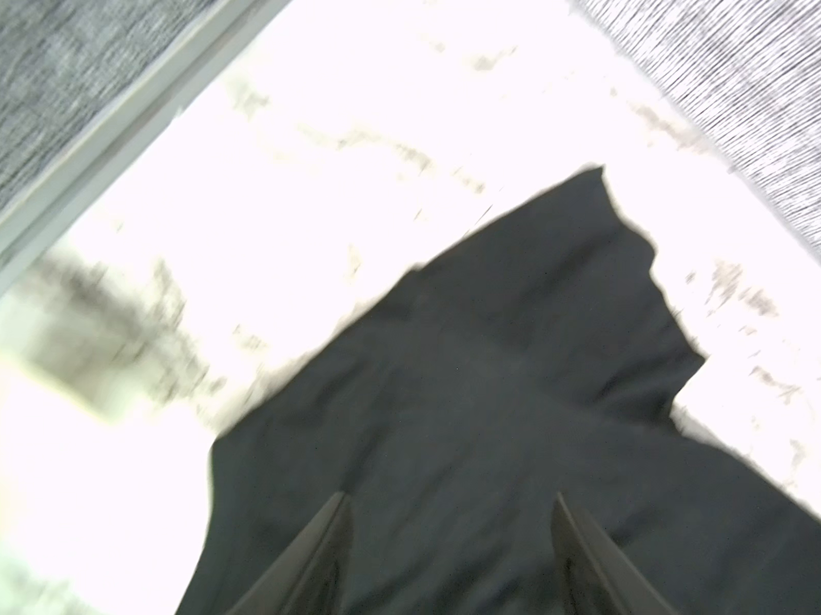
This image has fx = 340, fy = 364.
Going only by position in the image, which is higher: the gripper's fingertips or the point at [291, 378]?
the point at [291, 378]

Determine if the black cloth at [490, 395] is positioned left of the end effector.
no

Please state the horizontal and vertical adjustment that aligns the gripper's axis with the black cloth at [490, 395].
1.1 inches right, 2.5 inches down

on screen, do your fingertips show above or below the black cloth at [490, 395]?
below

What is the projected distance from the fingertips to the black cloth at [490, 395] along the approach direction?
approx. 4.8 inches

